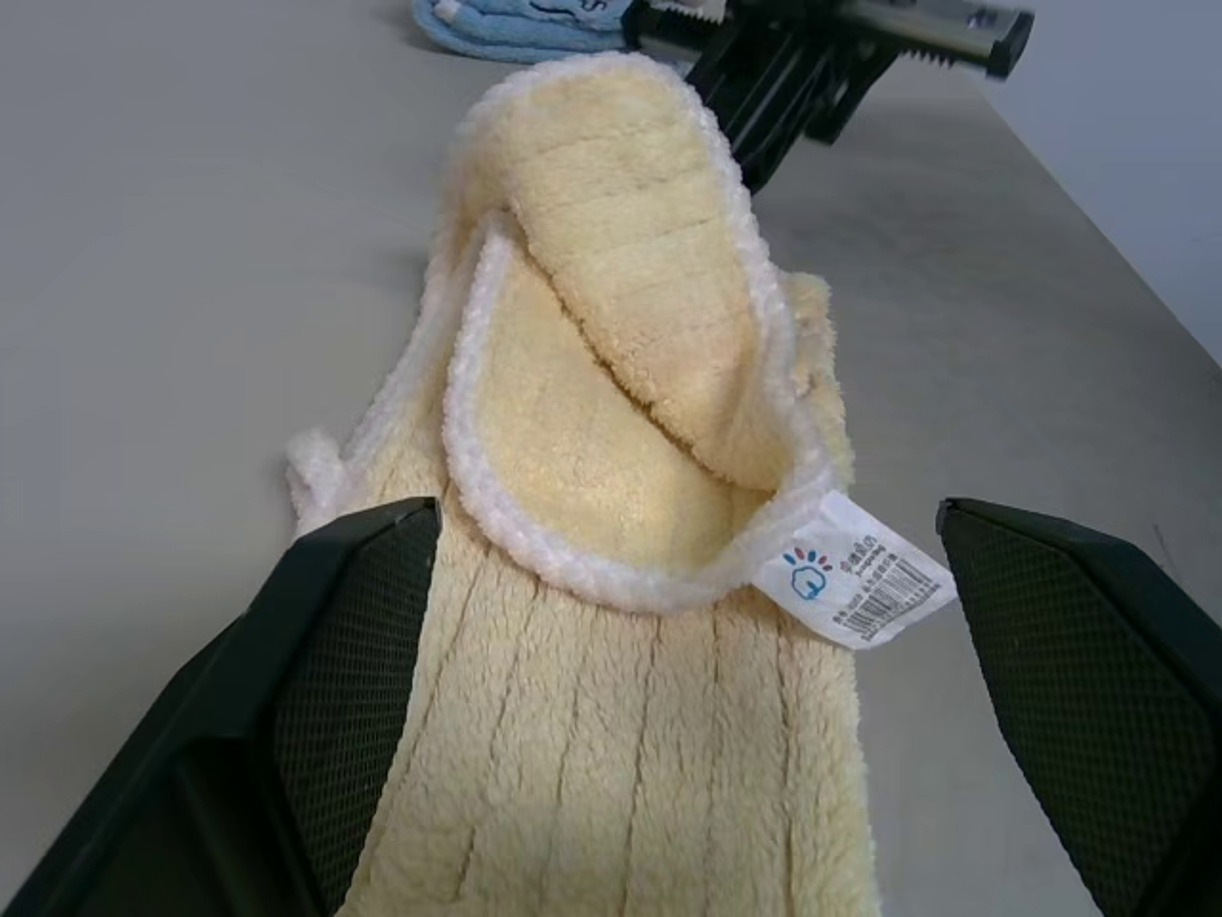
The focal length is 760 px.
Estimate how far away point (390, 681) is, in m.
0.085
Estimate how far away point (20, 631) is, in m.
0.139
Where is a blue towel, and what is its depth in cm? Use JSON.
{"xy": [499, 29], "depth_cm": 37.6}
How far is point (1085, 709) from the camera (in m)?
0.073
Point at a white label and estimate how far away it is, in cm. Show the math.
Location: (850, 577)
Edges: (794, 536), (912, 624)
Span in pixels = sqrt((912 - 794)**2 + (624 - 536)**2) = 147 px
True span ~ 2.9 cm
Depth = focal length * true span / span in pixels = 760 * 2.9 / 147 = 15.0 cm
